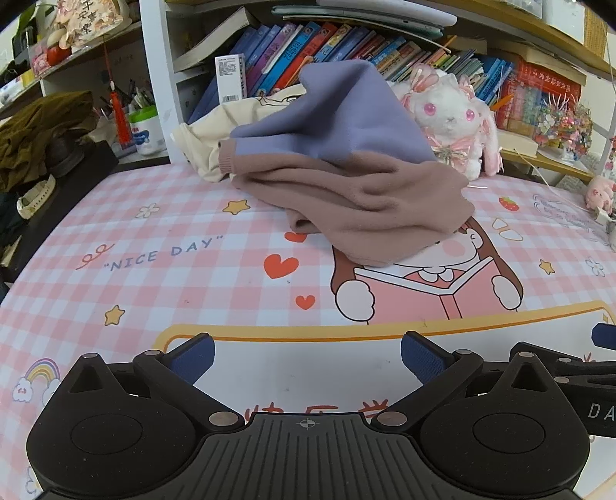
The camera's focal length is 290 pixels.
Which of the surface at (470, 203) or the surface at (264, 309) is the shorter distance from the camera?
The surface at (264, 309) is closer to the camera.
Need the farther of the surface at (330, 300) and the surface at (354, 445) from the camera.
The surface at (330, 300), it's more distant.
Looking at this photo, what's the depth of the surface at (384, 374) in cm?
Somewhere near 19.6 centimeters.
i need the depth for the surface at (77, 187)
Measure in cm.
About 40.9 centimeters.
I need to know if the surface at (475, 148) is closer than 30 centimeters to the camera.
No.
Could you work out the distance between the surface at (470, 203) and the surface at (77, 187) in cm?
approx 66.8 centimeters
